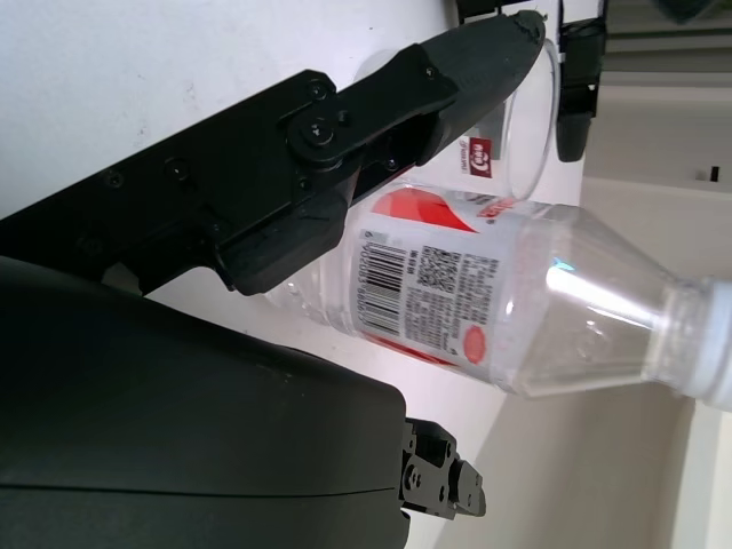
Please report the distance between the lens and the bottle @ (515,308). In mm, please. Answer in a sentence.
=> From where the picture was taken, the bottle @ (515,308) is about 117 mm away.
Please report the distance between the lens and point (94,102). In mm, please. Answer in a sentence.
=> From where the picture was taken, point (94,102) is about 123 mm away.
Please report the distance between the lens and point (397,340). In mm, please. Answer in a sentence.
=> From where the picture was taken, point (397,340) is about 141 mm away.
